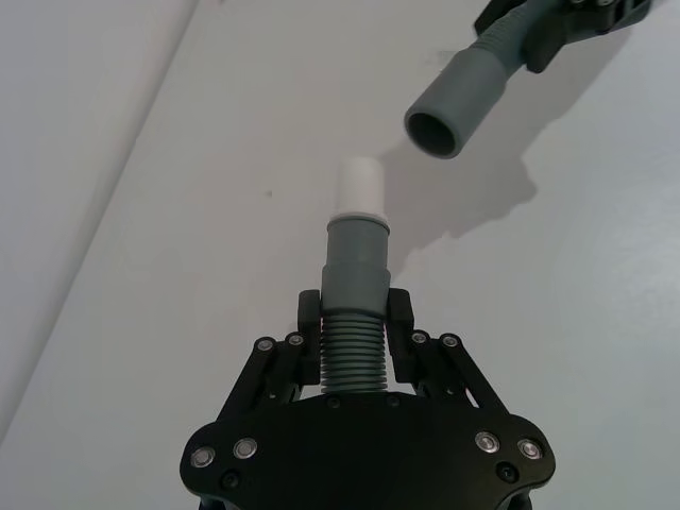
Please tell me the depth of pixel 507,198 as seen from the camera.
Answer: 10.5 inches.
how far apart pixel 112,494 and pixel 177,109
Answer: The distance is about 11.2 inches.
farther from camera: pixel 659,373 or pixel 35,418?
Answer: Pixel 35,418 sits farther back.
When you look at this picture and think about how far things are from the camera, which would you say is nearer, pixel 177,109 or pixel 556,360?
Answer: Pixel 556,360 is closer to the camera.
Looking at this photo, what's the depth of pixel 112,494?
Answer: 8.5 inches, roughly.
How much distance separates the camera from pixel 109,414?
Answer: That's 9.3 inches.
